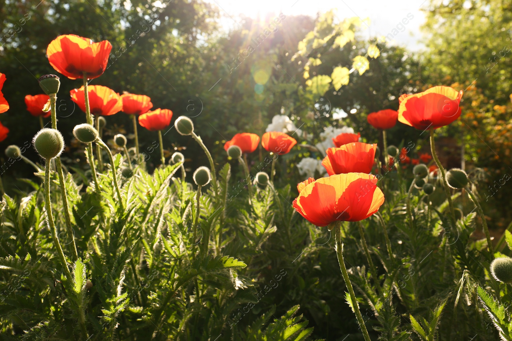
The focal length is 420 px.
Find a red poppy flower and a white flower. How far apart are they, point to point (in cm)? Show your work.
Red poppy flower: at (339, 198), depth ≈ 43.2 cm
White flower: at (283, 125), depth ≈ 138.0 cm
Difference across the image ≈ 17.5 cm
Depth difference = 138.0 - 43.2 = 94.8 cm
Distance = √(difference across the image² + depth difference²) = √(17.5² + 94.8²) = 96.4 cm
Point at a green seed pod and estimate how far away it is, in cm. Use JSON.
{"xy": [48, 143], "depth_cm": 43.5}
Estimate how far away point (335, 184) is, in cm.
43.3
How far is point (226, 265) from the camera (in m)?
0.498
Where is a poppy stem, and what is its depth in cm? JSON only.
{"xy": [61, 179], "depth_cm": 48.3}
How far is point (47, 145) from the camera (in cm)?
43.5
